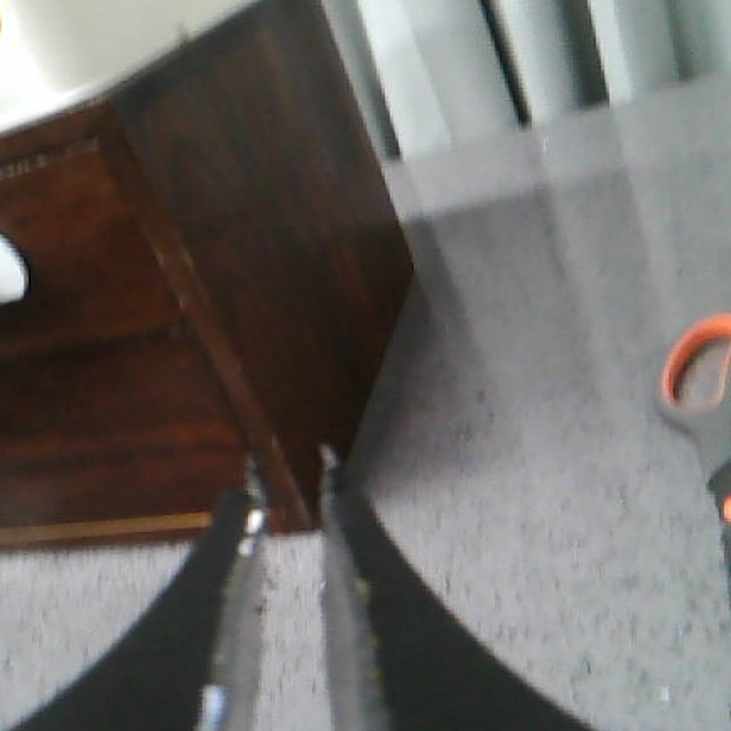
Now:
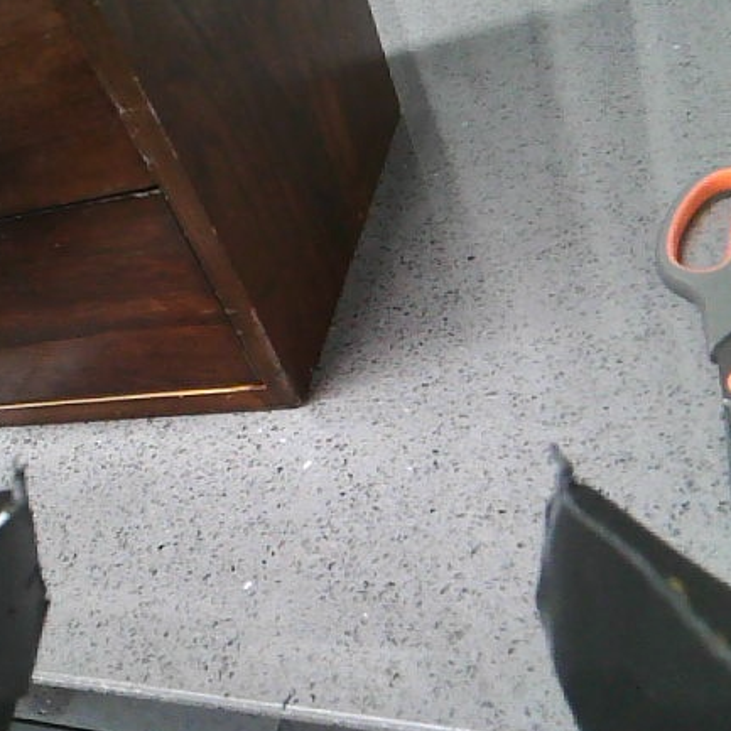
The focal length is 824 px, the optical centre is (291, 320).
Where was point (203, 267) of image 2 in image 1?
[228, 397]
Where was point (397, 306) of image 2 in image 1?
[412, 439]
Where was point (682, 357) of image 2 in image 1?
[681, 487]
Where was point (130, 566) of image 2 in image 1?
hidden
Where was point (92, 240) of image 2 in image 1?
[128, 372]
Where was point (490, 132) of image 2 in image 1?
[498, 287]
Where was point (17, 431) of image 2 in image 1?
[44, 556]
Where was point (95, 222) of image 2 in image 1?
[133, 354]
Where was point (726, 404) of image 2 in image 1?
[723, 530]
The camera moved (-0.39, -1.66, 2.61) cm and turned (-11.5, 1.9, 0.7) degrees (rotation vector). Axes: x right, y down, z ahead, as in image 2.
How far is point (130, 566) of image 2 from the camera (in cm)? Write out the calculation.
Same point in image 1: hidden, so can't triangulate
Estimated depth ≈ 32.5 cm
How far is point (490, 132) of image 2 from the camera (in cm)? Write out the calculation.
Same point in image 1: (498, 287)
Lens distortion: small
With the camera's turn undone = (498, 287) rotated by (11.5, -1.9, -0.7) degrees = (473, 116)
Parallax in x = 473 - 490 = -17 px
Pixels from centre = 473 - 291 = 182 px
Depth = (focal length × move right - pixels from centre × move ahead) / parallax = (824 × (-0.39) - 182 × 2.61) / (-17) = (-321.36 - 475.02) / (-17) = -796.38 / (-17) = 46.8 cm
